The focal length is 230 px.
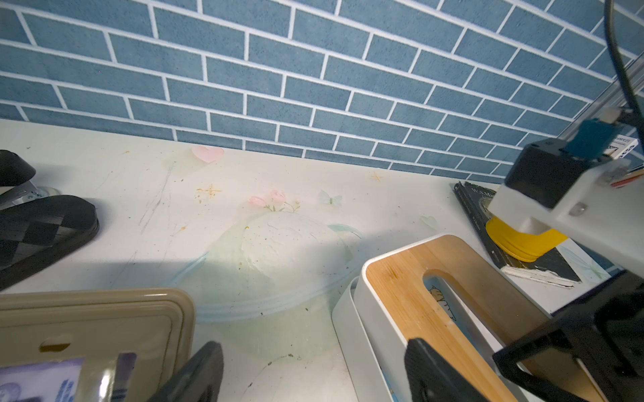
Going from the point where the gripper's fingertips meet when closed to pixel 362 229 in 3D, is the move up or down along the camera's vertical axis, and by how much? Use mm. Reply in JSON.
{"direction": "up", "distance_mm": 29}

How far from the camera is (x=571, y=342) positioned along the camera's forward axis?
13.7cm

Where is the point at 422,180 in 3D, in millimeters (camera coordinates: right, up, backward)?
(249, 76, -521)

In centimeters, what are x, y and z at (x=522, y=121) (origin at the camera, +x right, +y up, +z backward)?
(47.9, 20.2, -51.8)

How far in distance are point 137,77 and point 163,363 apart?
409 millimetres

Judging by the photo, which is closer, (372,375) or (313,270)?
(372,375)

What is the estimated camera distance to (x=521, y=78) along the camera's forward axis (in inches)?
17.47

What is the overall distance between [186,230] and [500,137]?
68.8cm

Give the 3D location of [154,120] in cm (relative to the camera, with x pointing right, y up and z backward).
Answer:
(-28.3, 15.8, -40.0)

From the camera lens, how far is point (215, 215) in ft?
1.03

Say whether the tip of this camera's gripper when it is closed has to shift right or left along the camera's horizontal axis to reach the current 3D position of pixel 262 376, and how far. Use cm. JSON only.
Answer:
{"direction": "left", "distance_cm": 4.7}

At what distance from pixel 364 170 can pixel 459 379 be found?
17.41 inches

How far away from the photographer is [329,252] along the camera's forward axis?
0.32 m

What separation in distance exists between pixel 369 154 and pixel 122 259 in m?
0.46

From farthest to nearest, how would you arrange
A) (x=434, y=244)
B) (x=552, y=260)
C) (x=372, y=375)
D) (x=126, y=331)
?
(x=552, y=260) > (x=434, y=244) > (x=372, y=375) > (x=126, y=331)

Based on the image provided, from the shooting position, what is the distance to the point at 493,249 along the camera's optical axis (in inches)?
15.55

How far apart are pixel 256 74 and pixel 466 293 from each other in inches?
15.90

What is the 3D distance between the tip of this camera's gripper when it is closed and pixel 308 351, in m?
0.16

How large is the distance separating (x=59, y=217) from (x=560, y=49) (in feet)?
2.59

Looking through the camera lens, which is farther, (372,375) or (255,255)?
(255,255)

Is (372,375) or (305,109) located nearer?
(372,375)

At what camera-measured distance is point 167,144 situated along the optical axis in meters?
0.39

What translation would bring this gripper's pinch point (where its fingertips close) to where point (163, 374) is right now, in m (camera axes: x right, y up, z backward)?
(-0.082, -0.030, -0.027)

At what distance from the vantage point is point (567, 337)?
5.42 inches

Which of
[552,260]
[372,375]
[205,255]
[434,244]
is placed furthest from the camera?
[552,260]

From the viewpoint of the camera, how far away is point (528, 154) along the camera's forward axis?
12.2 centimetres

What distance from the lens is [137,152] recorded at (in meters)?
0.35
